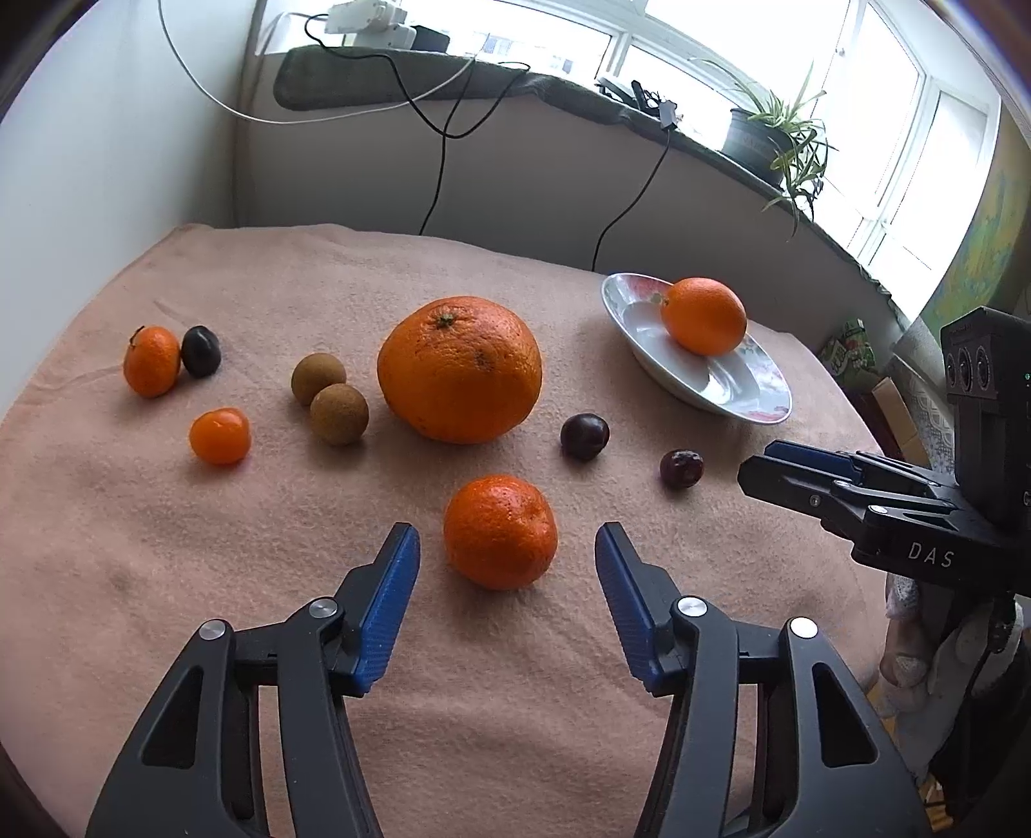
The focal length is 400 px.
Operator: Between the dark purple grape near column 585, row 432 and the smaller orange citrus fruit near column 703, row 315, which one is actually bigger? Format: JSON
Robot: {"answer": "smaller orange citrus fruit"}
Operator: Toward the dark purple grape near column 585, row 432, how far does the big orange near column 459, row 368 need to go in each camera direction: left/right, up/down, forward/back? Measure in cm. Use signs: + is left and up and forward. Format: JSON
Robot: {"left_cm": -5.5, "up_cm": -2.4, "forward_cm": 4.0}
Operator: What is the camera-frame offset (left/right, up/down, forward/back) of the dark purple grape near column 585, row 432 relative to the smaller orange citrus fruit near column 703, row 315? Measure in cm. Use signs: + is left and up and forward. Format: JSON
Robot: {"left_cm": 11.2, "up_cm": -8.8, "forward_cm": -8.1}
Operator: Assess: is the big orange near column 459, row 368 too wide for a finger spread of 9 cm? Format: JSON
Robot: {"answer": false}
